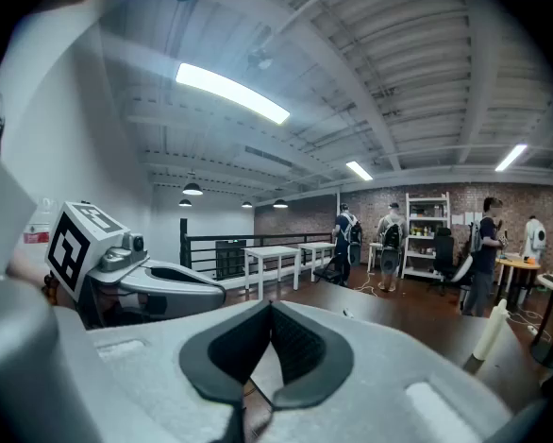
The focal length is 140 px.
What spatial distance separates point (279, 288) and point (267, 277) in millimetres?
484

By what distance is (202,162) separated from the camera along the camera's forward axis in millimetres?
3459

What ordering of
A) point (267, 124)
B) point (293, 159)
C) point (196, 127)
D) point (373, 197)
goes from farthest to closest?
point (373, 197) > point (293, 159) > point (267, 124) > point (196, 127)

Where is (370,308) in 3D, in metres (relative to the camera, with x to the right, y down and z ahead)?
(0.491, 0.444, 0.594)

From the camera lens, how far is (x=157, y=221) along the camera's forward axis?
4.686 metres

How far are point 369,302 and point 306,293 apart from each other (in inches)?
14.60

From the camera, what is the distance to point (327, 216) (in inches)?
191.35

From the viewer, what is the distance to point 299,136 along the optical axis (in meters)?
2.633

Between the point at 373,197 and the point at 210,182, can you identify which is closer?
the point at 373,197

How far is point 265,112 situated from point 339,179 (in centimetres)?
361.5

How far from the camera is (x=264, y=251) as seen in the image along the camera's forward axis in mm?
2248

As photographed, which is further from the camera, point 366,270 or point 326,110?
point 366,270

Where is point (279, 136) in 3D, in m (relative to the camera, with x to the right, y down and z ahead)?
(0.073, -1.710, 2.655)

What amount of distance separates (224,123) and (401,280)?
476.8 centimetres

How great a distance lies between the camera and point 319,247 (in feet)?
9.234

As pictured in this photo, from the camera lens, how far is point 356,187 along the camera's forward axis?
425.2cm

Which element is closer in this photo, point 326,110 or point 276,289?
point 326,110

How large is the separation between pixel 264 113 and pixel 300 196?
4.522 m

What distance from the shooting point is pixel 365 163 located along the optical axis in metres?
3.423

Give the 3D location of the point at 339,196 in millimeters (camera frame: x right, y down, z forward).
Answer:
(2118, -839, 4605)

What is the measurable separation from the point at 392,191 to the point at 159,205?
809.2 centimetres

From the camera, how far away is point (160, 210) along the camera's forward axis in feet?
15.674

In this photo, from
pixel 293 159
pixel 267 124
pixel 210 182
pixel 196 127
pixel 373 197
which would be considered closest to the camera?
pixel 196 127
